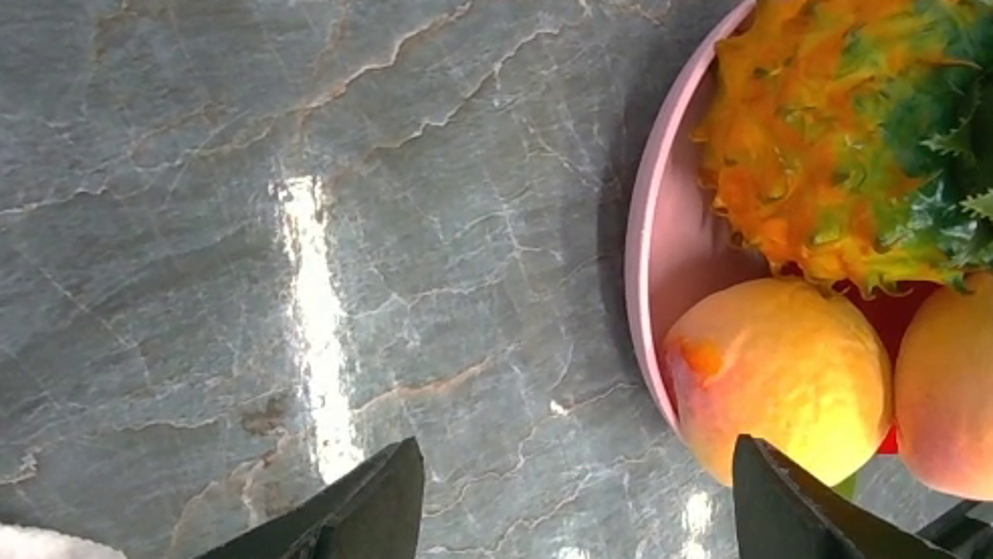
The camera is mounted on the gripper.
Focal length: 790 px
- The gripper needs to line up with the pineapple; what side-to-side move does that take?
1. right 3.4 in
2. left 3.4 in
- 1. right 3.4 in
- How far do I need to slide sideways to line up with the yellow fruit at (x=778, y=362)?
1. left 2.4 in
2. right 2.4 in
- 2. right 2.4 in
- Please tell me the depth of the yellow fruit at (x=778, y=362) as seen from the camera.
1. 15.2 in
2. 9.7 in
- 2. 9.7 in
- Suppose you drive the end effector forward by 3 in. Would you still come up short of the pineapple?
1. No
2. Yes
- 2. Yes
